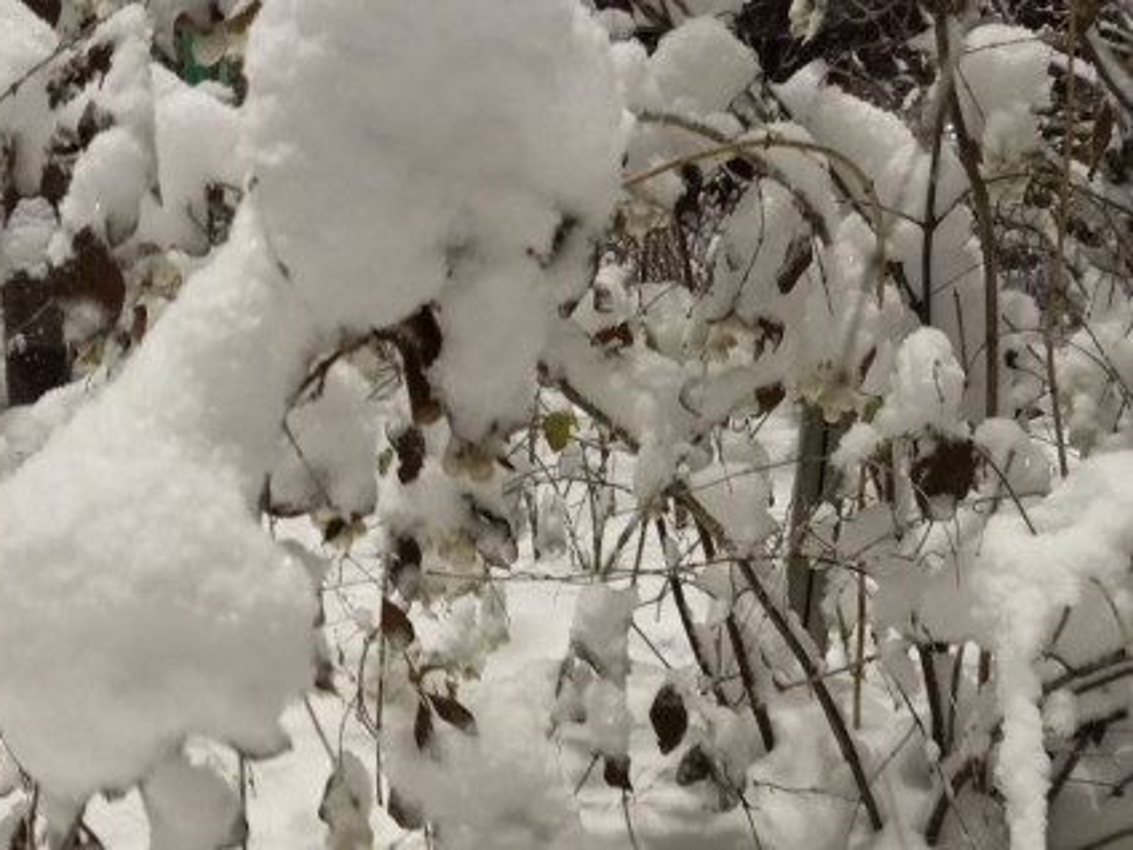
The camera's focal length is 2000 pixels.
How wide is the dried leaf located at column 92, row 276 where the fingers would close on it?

Around 0.04 metres

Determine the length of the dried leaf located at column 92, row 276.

Around 0.06 metres

